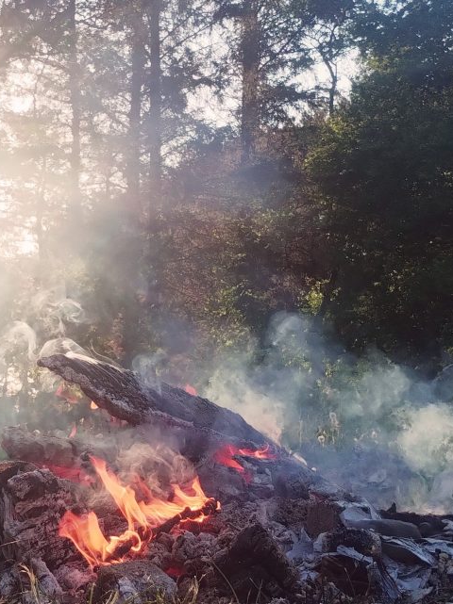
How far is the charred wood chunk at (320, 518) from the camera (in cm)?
506.2
